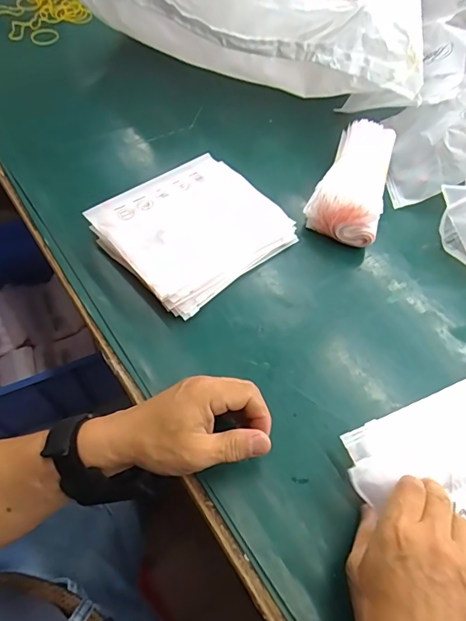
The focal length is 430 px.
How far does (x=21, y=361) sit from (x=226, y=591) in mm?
786

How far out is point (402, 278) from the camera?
52.3cm

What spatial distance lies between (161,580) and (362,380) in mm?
884

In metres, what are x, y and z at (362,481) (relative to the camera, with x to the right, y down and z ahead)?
(0.107, 0.142, 0.361)

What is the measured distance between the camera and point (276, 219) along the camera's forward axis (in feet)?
1.797

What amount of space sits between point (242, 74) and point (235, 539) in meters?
0.641

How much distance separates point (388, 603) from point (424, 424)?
173 mm

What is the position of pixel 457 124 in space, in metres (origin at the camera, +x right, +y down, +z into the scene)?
(0.293, -0.243, 0.566)

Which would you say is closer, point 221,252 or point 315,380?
point 315,380

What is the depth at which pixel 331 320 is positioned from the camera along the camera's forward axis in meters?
0.486

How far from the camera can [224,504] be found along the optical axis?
37.7cm

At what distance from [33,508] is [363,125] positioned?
604 millimetres

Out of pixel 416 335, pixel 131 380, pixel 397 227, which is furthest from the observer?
pixel 397 227

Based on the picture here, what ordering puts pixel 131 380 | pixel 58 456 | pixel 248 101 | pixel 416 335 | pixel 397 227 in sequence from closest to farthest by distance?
pixel 58 456 < pixel 131 380 < pixel 416 335 < pixel 397 227 < pixel 248 101

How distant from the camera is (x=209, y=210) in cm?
53.3

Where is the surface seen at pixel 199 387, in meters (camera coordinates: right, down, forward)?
(-0.027, 0.063, 0.351)

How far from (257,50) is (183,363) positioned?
465 millimetres

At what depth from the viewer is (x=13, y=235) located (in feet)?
3.632

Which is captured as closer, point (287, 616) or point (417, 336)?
point (287, 616)

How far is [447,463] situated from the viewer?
15.43 inches

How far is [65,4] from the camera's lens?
2.698 feet

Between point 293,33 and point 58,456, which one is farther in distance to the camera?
point 293,33

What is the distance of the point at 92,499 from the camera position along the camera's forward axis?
0.384 meters
